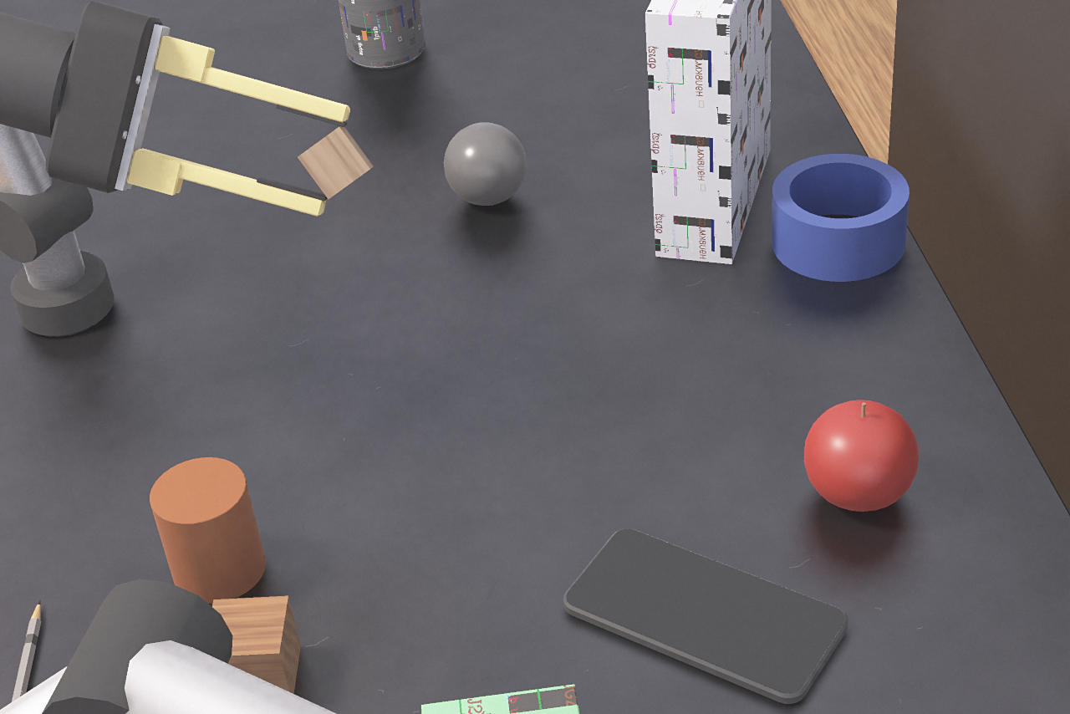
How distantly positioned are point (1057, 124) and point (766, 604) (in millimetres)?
739

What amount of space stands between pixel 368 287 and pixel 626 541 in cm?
35.3

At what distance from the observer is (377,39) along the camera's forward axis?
61.92 inches

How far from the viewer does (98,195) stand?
57.71 inches

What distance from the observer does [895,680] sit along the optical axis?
0.992m

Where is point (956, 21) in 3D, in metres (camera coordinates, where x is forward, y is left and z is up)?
(1.814, -0.443, 0.352)

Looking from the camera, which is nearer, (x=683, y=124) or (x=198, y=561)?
(x=198, y=561)

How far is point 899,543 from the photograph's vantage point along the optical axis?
3.528 ft

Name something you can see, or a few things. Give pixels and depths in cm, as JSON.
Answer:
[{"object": "block", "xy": [335, 161], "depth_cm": 105.0}]

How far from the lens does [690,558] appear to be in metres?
1.068

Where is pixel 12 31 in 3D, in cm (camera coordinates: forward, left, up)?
(102.7, 31.1, 19.3)

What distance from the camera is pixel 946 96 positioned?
6.178 ft

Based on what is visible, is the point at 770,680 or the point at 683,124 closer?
the point at 770,680

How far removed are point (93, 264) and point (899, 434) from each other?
2.066 ft

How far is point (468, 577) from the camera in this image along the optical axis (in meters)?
1.082

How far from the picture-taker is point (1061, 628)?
1.012m

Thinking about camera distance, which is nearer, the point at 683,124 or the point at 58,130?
the point at 58,130

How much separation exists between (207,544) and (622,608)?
0.254m
